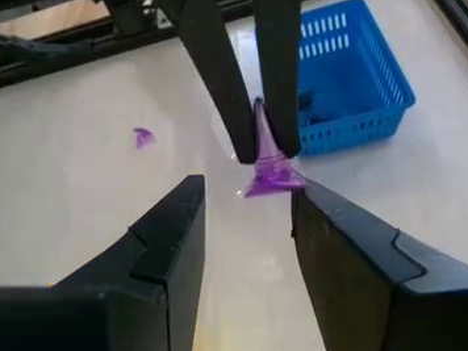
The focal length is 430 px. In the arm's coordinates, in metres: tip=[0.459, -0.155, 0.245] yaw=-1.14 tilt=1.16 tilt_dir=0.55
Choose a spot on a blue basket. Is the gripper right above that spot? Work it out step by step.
Blue basket: at (356, 96)
Spot straight below the gripper: (260, 201)
Gap right in the picture ≈ 0.069 m
Gap up in the picture ≈ 0.256 m
Picture right, in the arm's axes = (cos(yaw), sin(yaw)) = (cos(-1.14), sin(-1.14)) = (0.418, -0.909)
Picture up, in the arm's axes = (-sin(yaw), cos(yaw)) = (0.909, 0.418)
Move = gap right × picture right + gap up × picture up = 0.069 × (0.418, -0.909) + 0.256 × (0.909, 0.418) = (0.262, 0.044) m
Goal = tip + move = (0.459, -0.155) + (0.262, 0.044) = (0.721, -0.111) m
Distance to move = √(0.262² + 0.044²) = 0.266 m
Lined up (within 0.02 m)? 0.266 ≥ 0.02, so no
